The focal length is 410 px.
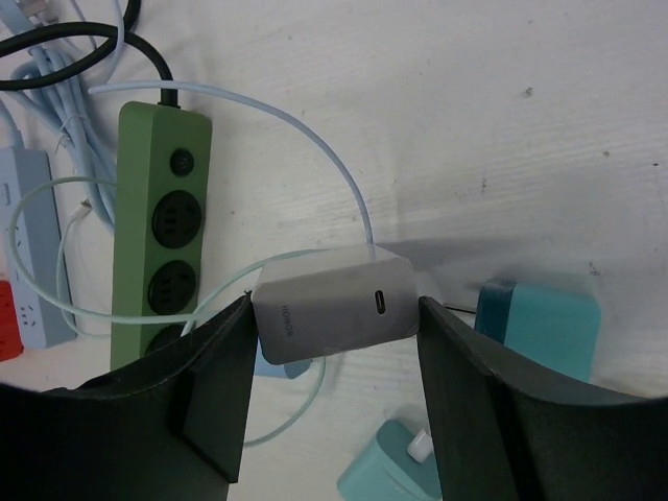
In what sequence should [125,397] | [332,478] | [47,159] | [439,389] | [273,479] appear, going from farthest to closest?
[47,159] > [273,479] > [332,478] > [439,389] > [125,397]

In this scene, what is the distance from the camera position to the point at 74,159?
300 millimetres

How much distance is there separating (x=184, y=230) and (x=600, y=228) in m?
0.225

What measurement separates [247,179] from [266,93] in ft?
0.168

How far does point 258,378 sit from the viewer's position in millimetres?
269

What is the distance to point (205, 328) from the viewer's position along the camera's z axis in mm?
110

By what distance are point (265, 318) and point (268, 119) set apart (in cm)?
14.7

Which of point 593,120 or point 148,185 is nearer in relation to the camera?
point 593,120

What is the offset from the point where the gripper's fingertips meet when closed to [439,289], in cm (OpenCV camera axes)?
(5.0, -0.2, 5.4)

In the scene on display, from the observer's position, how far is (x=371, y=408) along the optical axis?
0.230 meters

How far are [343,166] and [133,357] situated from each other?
6.99 inches

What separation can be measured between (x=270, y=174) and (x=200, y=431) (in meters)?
0.181

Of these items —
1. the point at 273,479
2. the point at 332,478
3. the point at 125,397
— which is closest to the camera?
the point at 125,397

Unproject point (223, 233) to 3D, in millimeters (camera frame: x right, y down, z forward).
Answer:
(-77, -15, 267)

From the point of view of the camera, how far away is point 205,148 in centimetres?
25.9

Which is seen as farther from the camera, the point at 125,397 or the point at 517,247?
the point at 517,247

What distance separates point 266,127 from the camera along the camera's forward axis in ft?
0.790

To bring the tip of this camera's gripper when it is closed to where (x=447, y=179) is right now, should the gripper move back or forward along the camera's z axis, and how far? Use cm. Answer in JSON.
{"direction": "forward", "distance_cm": 4.5}

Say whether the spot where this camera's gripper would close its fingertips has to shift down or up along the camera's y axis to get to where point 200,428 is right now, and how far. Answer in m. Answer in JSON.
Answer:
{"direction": "down", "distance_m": 0.018}

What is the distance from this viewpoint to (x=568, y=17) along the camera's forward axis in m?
0.163

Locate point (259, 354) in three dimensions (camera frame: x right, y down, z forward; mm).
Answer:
(-45, 53, 224)

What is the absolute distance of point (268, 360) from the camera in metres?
0.137

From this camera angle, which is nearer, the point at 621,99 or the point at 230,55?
the point at 621,99

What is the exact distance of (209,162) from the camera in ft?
0.870

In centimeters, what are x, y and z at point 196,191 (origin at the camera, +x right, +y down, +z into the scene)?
(-9.3, -4.2, 26.1)

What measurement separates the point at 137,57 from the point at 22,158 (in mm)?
144

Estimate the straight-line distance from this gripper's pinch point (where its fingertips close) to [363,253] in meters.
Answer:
0.026
